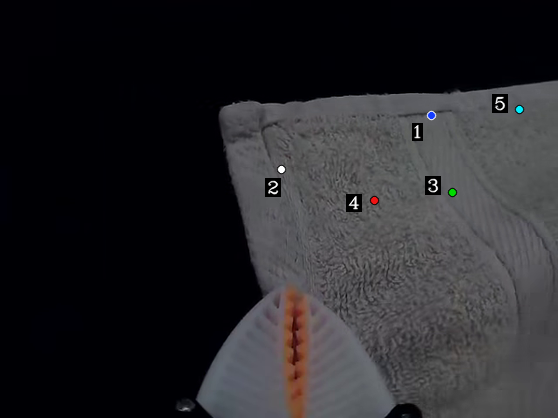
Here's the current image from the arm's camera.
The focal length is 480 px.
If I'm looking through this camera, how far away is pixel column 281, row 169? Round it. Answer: Approx. 7 inches.
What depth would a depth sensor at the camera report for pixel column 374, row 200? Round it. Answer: Approx. 7 inches.
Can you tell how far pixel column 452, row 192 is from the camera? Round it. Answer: Approx. 8 inches.
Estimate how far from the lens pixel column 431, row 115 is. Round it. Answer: Approx. 8 inches.
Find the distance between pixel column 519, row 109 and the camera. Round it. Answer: Approx. 9 inches.
